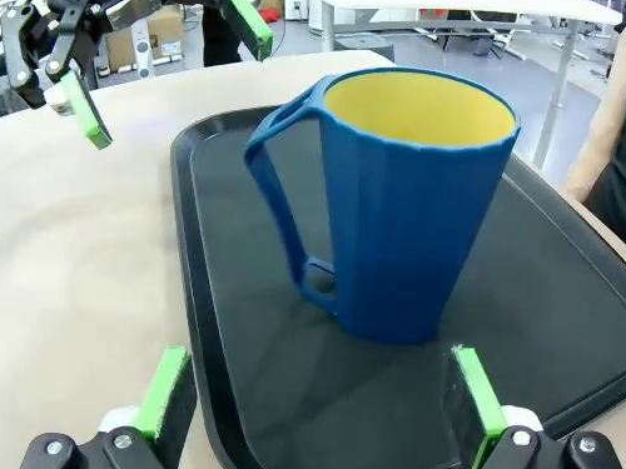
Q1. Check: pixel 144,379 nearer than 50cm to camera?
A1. yes

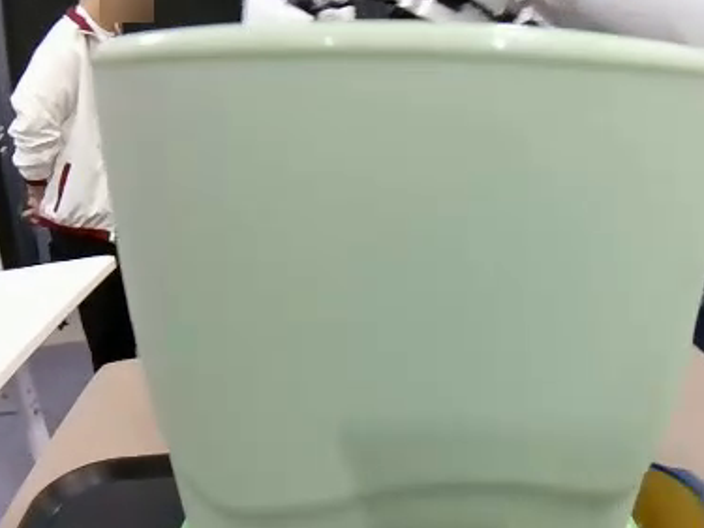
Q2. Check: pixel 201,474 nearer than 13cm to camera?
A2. yes

